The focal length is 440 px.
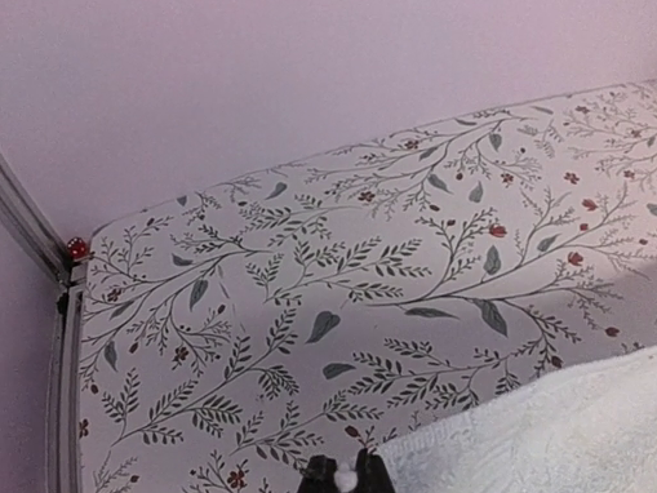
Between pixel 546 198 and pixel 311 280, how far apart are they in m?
0.236

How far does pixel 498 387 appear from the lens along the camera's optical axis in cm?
27.9

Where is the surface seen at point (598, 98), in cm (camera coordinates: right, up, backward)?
(35.6, 19.8, -48.6)

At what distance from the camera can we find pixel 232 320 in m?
0.348

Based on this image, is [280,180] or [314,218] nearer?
[314,218]

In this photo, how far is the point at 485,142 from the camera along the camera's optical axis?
44.9 cm

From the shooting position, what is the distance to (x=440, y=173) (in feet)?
1.401

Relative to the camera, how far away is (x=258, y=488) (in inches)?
10.16

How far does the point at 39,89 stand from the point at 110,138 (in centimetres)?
8.8

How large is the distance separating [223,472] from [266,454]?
0.033m

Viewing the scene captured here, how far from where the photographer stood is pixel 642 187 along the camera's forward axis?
0.377m

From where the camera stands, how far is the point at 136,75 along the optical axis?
0.354 metres

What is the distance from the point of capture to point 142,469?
27.3 cm

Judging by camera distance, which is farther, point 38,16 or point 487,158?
point 487,158

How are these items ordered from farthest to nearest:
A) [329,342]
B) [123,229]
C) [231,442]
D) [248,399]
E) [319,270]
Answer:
[123,229], [319,270], [329,342], [248,399], [231,442]

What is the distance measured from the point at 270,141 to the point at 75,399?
313mm

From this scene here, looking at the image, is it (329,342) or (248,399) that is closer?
(248,399)

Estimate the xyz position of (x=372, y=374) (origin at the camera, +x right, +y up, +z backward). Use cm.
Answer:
(3.1, -9.1, -30.1)

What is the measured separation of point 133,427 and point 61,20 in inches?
13.33

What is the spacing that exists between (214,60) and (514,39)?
0.321 meters

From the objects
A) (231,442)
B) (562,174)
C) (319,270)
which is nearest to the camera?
(231,442)

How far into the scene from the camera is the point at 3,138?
34.5 centimetres

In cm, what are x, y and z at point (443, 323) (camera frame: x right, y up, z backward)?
(8.6, -5.8, -32.0)
